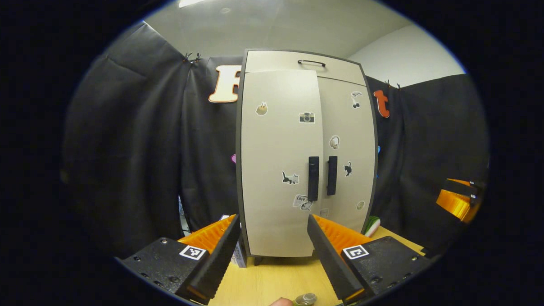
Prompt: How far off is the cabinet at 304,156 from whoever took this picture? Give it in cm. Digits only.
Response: 38.4

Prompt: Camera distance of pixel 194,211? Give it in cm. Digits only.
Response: 73.3

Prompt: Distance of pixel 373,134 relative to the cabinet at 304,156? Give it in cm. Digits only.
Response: 29.1

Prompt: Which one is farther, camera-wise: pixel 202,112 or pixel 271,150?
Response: pixel 202,112

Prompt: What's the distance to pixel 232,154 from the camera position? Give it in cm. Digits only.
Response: 81.0

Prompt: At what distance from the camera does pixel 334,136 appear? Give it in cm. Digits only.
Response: 41.1

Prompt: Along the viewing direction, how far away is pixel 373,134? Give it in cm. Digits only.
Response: 41.9

